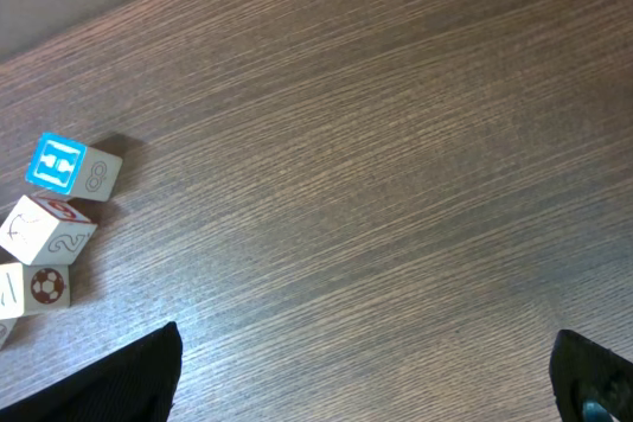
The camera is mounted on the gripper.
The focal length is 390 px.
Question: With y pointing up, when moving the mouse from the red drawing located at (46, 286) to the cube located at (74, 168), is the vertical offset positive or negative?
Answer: positive

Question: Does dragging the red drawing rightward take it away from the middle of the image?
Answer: no

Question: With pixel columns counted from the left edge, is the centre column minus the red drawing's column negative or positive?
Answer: positive

